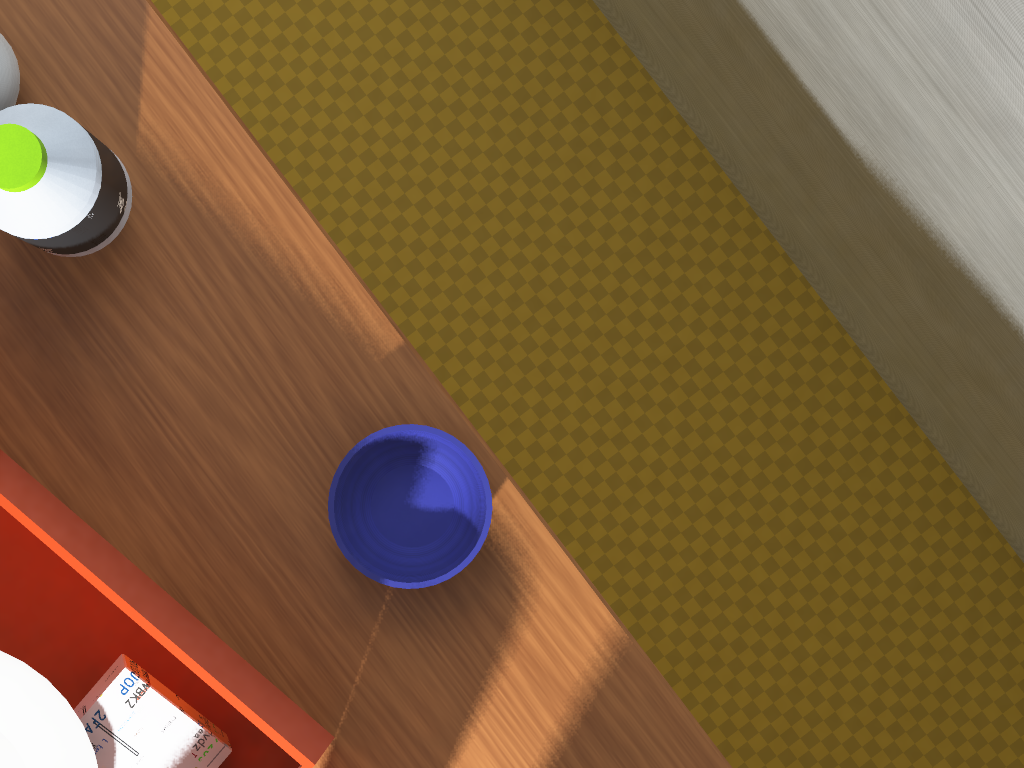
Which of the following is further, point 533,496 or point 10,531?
point 533,496

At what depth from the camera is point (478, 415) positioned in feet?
6.365

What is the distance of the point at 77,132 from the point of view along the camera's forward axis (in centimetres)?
112.3

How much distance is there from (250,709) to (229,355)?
8.31 inches

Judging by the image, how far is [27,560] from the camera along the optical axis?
48.08 inches

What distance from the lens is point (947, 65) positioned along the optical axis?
1158 millimetres

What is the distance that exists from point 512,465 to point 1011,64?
0.925 meters

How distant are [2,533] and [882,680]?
922 millimetres

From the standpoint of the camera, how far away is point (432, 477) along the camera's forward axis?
4.008 feet

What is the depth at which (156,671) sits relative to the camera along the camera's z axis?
1219 mm

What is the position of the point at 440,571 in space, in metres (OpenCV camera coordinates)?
(-0.036, 0.095, 1.201)

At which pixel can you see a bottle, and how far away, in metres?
(59, 183), 1.108 metres

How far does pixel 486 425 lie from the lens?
194.0 centimetres

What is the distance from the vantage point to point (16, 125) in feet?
3.548

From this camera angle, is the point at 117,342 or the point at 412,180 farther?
the point at 412,180

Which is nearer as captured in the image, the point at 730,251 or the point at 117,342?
the point at 117,342

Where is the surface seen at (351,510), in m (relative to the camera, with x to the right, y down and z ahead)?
(-0.082, 0.065, 1.213)

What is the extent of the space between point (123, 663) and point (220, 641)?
56 millimetres
